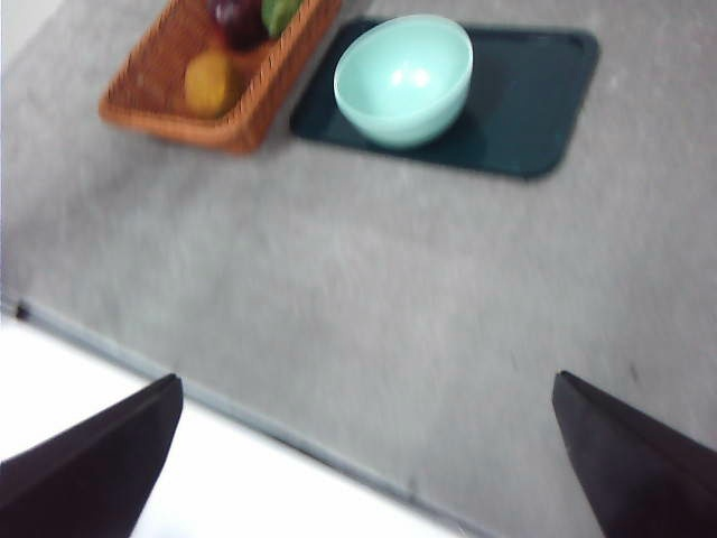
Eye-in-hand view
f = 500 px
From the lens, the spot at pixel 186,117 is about 558 mm away.
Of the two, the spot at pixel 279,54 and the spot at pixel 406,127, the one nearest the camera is the spot at pixel 406,127.
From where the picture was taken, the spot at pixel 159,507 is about 375 mm away.
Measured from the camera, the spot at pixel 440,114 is 414 mm away.
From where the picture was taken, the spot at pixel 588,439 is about 105 mm away.
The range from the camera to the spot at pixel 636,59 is 437 mm.
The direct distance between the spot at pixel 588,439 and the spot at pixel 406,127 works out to 345 mm.
